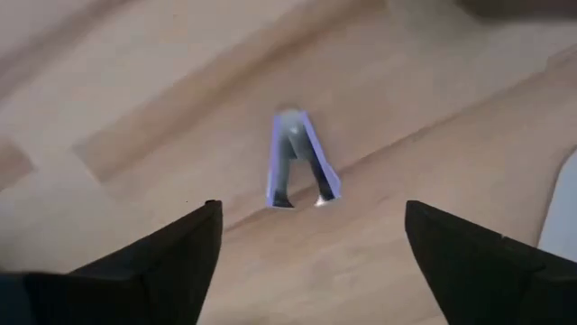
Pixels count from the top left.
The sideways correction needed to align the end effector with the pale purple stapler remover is 0.8 centimeters to the left.
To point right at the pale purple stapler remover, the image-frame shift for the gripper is up.
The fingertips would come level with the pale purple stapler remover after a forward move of 6.0 centimeters.
